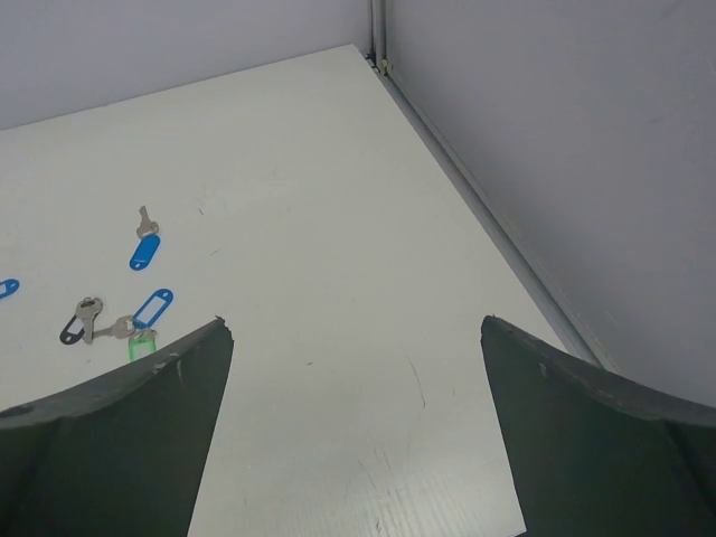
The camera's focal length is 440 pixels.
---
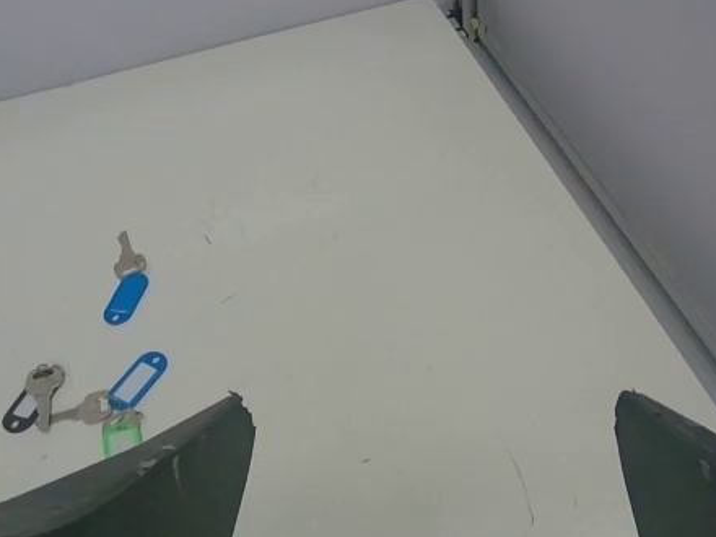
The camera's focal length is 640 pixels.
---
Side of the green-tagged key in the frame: left.
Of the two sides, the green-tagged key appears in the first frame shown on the left.
